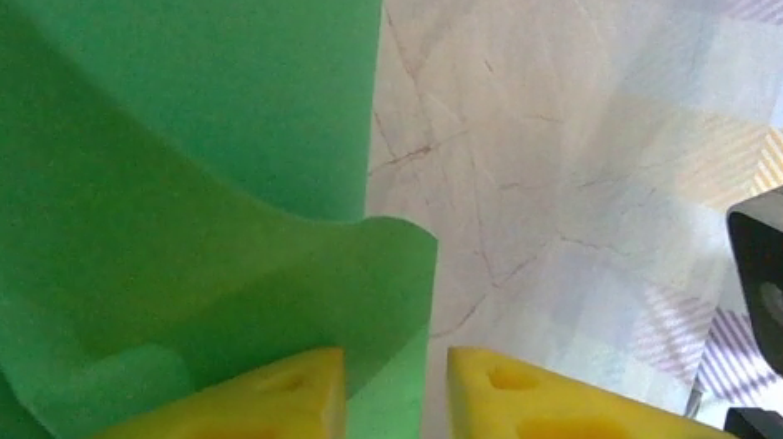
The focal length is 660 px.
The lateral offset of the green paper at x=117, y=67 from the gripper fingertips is three centimetres to the left.
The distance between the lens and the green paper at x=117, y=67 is seven centimetres.
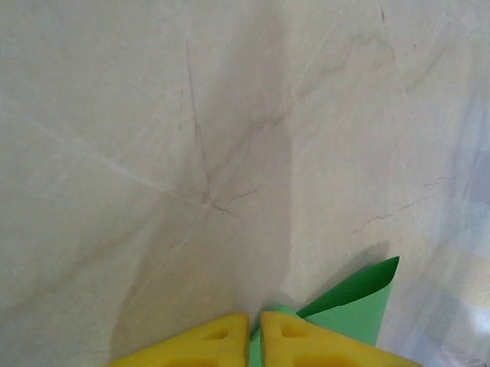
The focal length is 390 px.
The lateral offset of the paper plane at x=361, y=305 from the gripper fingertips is four centimetres to the right.
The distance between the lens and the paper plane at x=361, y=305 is thirteen centimetres.
